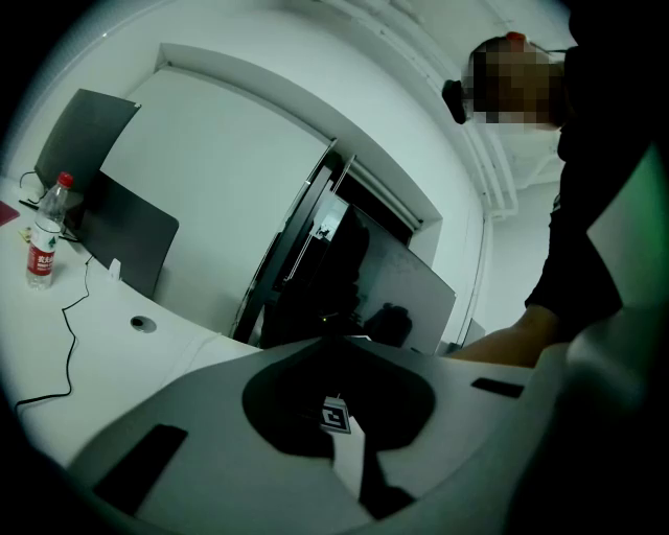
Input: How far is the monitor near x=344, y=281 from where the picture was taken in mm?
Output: 342 millimeters
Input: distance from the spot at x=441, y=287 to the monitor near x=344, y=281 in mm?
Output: 413 millimeters
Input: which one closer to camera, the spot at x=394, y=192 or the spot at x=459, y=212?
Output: the spot at x=394, y=192
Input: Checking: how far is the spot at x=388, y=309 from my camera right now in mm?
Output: 402 millimeters
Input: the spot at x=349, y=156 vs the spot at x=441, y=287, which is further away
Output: the spot at x=349, y=156
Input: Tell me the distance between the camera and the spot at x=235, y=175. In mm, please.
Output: 545 millimeters
